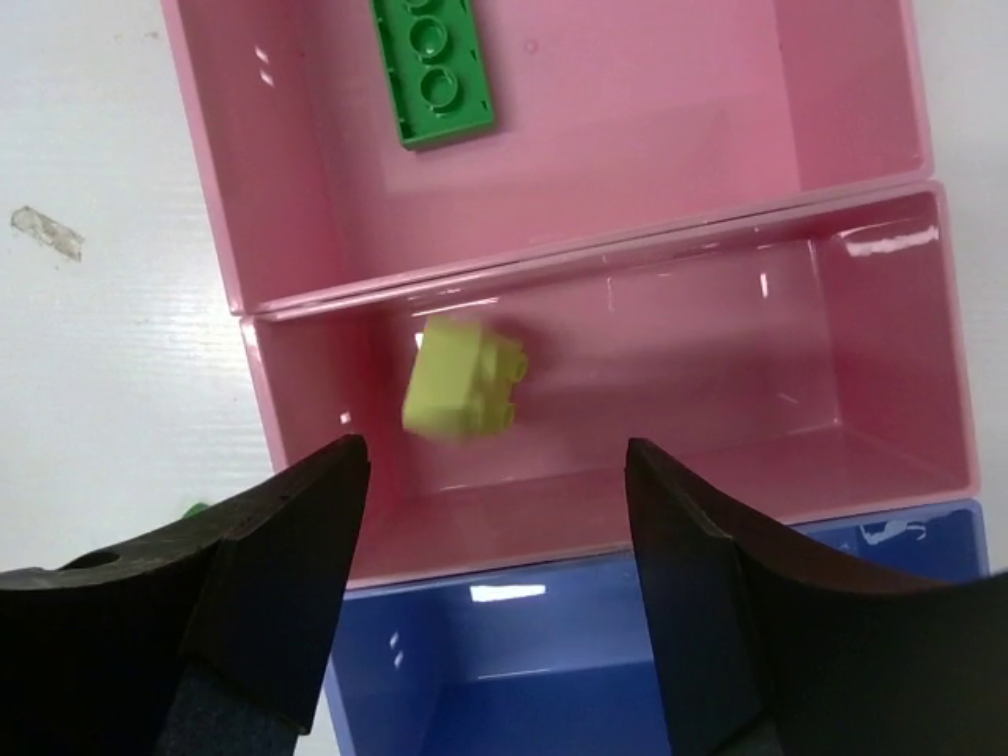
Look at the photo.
Between the dark green plate @ x=432, y=71 and the blue bin @ x=518, y=678, the one lying at greater depth is the blue bin.
Taking depth into account, the lime brick @ x=459, y=380 and the dark green plate @ x=432, y=71 are 102 mm apart.
The estimated depth of the lime brick @ x=459, y=380 from the camera is 180 mm.
In reality, the lime brick @ x=459, y=380 is 33 mm wide.
